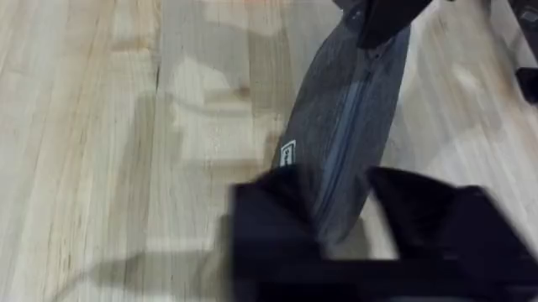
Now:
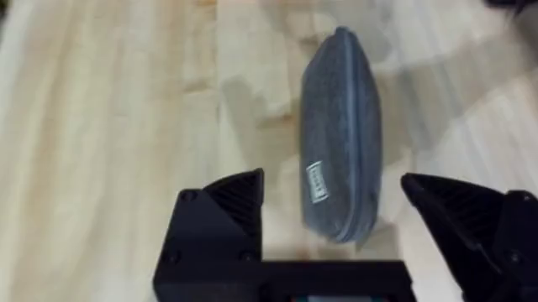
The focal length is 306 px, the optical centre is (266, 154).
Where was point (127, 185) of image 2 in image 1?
[16, 166]
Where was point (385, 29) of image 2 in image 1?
hidden
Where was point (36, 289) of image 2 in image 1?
out of view
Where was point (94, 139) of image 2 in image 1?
out of view
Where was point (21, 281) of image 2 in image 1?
out of view
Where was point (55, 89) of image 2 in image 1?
out of view
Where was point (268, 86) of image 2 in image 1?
[223, 52]
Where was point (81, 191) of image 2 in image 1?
out of view
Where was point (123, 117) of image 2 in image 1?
[20, 73]
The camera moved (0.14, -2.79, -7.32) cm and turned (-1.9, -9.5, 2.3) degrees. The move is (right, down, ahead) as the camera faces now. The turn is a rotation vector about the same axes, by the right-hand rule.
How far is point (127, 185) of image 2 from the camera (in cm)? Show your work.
Same point in image 1: (16, 166)
Lens distortion: small
With the camera's turn undone = (16, 166) rotated by (1.9, 9.5, -2.3) degrees = (92, 163)
Parallax in x = 92 − 127 = -35 px
Pixels from centre = 92 − 266 = -174 px
Depth = (focal length × move right − pixels from centre × move ahead) ÷ parallax = (306 × 0.14 − (-174) × (-7.32)) ÷ (-35) = (42.84 − 1273.68) ÷ (-35) = -1230.84 ÷ (-35) = 35.2 cm
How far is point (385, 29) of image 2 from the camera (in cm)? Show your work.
Same point in image 1: hidden, so can't triangulate
Depth by eye ≈ 40.8 cm
